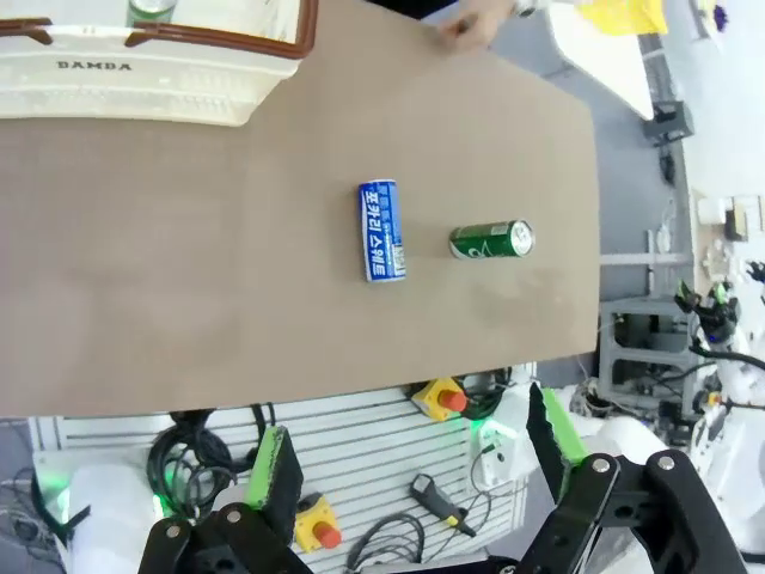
Taking x to grow rightward, would the offset dx = x_centre - x_object for the green can at (503, 238) be negative or positive? Return JSON. Answer: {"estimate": "negative"}
Seen by the camera, which item is not farther right, the green can at (503, 238) or the blue can at (378, 196)? Return JSON. Answer: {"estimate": "the blue can"}
Splitting the image down the middle, would the right piece hold less or more of the basket at (145, 71) than the left piece? Return JSON. Answer: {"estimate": "less"}
